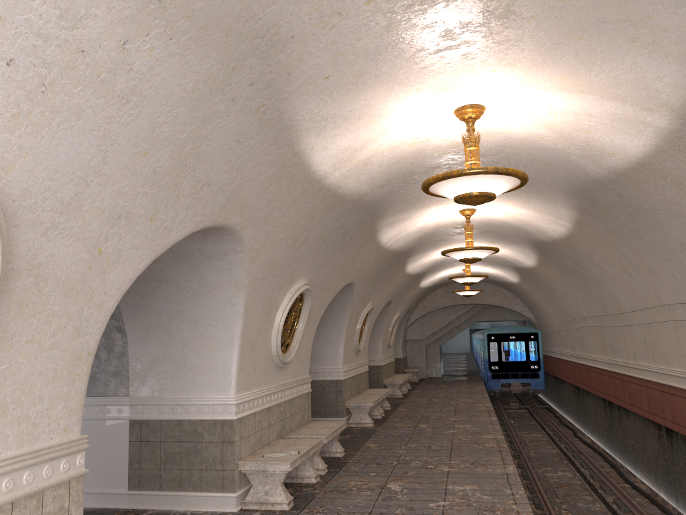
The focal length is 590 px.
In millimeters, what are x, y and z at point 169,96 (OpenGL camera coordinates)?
(-1032, 956, -3527)

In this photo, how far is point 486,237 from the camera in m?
13.3

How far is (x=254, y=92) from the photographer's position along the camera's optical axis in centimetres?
411

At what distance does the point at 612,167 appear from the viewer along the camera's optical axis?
21.4 ft

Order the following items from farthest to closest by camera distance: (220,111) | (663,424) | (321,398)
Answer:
(321,398)
(663,424)
(220,111)

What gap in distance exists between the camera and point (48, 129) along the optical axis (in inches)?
117

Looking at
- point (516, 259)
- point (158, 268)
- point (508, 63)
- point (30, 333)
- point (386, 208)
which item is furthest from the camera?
point (516, 259)

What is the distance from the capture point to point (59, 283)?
3.57 m

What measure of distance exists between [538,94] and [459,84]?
2.51 feet

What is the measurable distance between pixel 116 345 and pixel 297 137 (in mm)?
3564

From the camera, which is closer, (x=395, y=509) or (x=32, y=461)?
(x=32, y=461)

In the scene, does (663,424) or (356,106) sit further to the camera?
(663,424)

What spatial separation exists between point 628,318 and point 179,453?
8.13 meters

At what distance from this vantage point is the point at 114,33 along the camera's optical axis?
2.89 m

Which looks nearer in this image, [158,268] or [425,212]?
[158,268]

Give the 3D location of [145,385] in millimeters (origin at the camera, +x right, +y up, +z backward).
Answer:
(-2283, -1472, -6852)

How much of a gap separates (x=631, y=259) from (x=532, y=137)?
11.5 ft

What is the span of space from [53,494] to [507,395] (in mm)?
27244

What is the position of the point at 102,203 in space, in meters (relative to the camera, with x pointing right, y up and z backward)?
(-1.47, 0.33, -3.64)

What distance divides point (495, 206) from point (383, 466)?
4670 millimetres

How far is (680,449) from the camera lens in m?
9.11

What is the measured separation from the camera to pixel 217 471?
21.5 ft

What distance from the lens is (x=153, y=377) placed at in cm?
684
